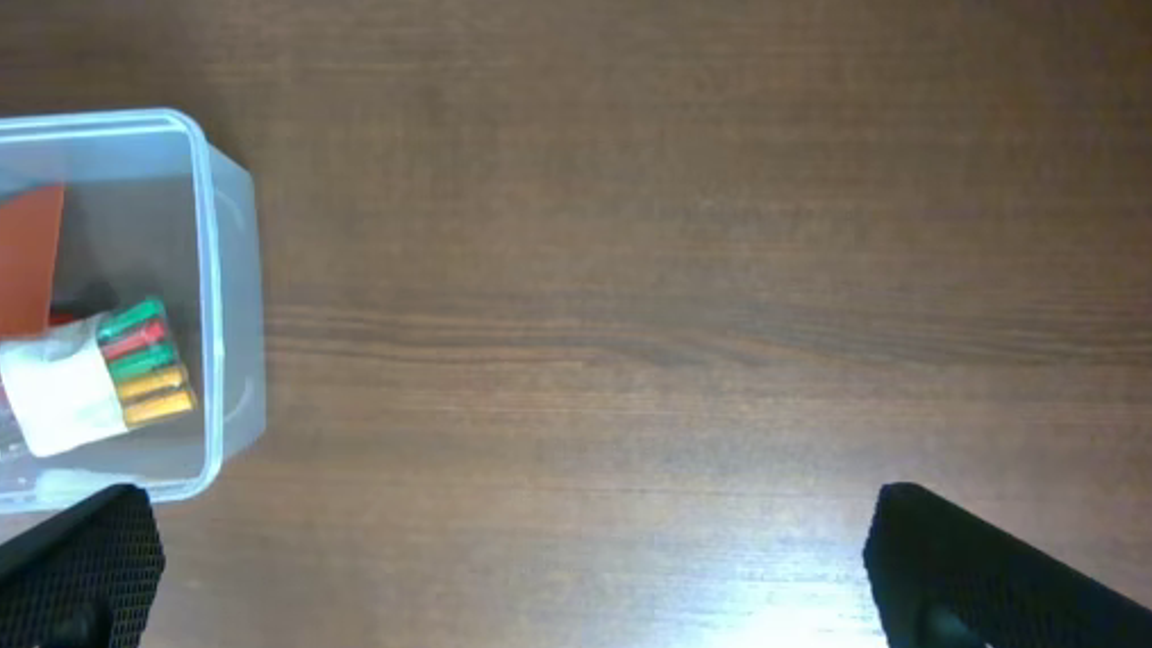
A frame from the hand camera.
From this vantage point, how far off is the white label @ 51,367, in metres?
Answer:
Estimated at 0.396 metres.
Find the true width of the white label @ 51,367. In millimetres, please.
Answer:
53 millimetres or so.
